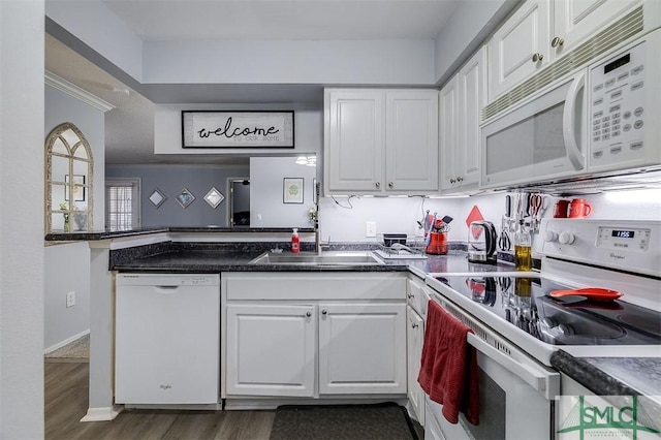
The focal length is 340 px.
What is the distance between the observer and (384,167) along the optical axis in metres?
2.37

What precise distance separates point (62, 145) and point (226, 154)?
1.83 meters

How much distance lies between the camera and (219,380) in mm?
1970

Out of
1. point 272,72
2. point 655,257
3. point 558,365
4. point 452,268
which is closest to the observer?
point 558,365

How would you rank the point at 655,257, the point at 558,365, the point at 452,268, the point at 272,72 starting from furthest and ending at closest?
1. the point at 272,72
2. the point at 452,268
3. the point at 655,257
4. the point at 558,365

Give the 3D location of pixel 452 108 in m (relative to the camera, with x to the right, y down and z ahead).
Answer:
(0.79, -0.72, 2.17)

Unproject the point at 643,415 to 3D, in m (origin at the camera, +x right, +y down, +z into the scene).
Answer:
(0.50, 0.31, 0.54)

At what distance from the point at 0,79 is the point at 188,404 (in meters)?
1.96

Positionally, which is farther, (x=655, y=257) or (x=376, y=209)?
(x=376, y=209)

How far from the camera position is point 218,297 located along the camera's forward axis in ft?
6.40

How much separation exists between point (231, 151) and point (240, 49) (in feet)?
2.41

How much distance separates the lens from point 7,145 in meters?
0.59

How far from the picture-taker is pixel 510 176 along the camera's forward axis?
1477mm

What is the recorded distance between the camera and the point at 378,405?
2.03m

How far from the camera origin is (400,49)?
2.33 metres

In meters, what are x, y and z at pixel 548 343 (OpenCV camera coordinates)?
(0.50, 0.28, 0.77)

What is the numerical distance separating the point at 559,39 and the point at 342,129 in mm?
1376

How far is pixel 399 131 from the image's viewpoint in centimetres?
237

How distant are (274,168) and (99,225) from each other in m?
2.35

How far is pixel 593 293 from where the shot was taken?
1128mm

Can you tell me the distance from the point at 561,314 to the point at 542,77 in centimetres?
88

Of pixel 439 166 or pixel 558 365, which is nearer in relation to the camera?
pixel 558 365

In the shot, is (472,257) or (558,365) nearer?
(558,365)
